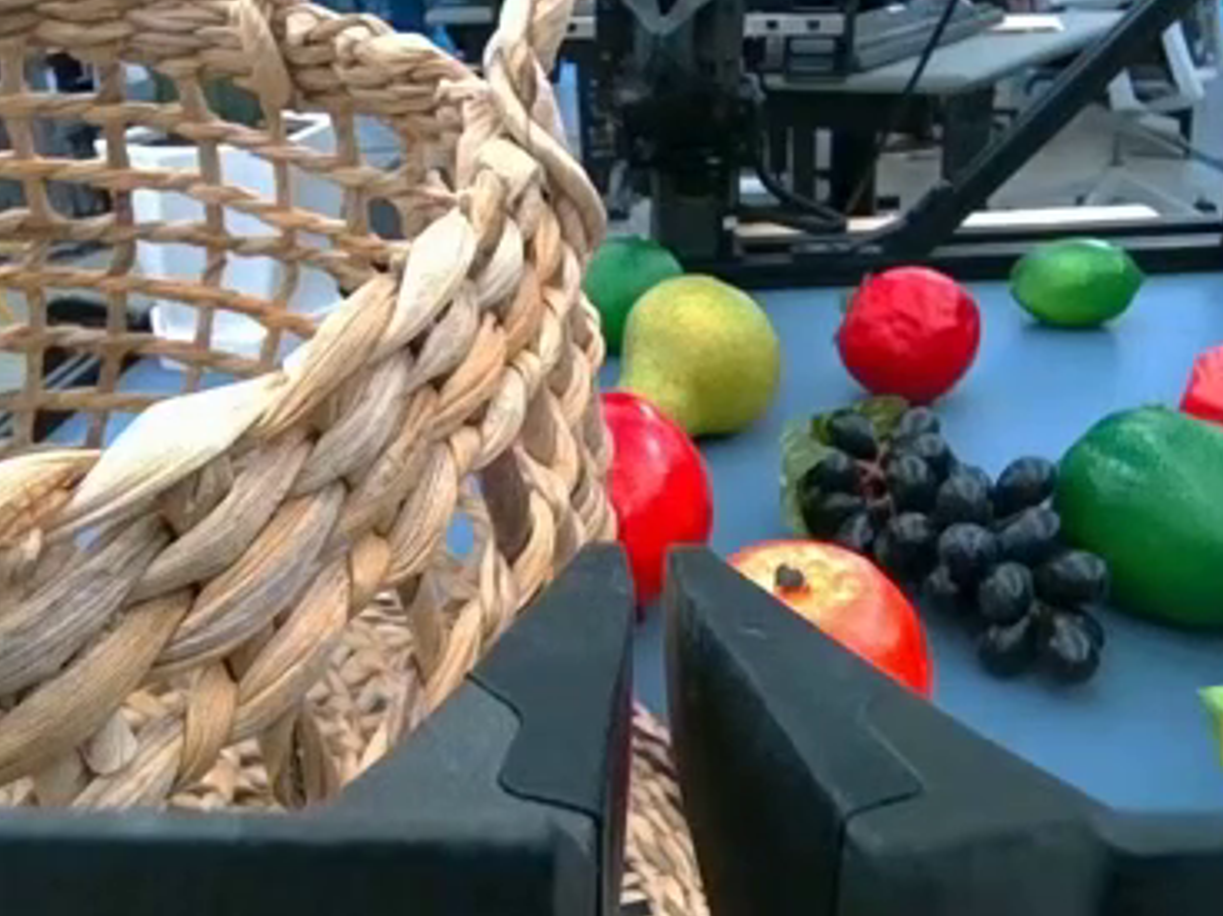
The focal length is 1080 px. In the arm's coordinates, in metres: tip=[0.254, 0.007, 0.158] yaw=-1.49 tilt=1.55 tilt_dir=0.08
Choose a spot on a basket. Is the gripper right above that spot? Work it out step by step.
Basket: at (218, 591)
Where the gripper would land: below the image
Error right in the image ≈ -0.045 m
Error up in the image ≈ 0.010 m
Image right, in the arm's axes = (cos(yaw), sin(yaw)) = (cos(-1.49), sin(-1.49)) = (0.081, -0.997)
Image up, in the arm's axes = (-sin(yaw), cos(yaw)) = (0.997, 0.081)
Move = error right · image right + error up · image up = -0.045 · (0.081, -0.997) + 0.010 · (0.997, 0.081) = (0.006, 0.046) m
Goal = tip + move = (0.254, 0.007) + (0.006, 0.046) = (0.260, 0.053) m
Distance to move = √(0.006² + 0.046²) = 0.046 m
Lined up (within 0.02 m)? 0.046 ≥ 0.02, so no
